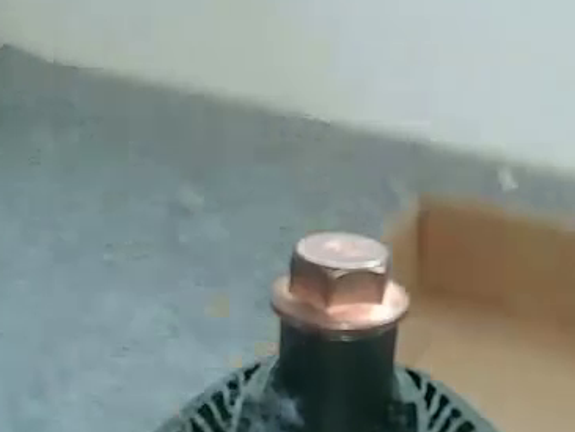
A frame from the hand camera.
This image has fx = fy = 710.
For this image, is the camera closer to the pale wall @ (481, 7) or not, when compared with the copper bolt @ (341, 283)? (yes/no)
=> no
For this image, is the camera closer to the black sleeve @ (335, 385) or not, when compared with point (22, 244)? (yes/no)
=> yes
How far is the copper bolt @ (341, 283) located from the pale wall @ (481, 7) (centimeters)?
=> 37.5 cm
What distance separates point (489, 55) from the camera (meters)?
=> 0.437 m
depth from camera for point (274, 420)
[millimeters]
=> 106 mm
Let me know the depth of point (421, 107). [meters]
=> 0.480 m
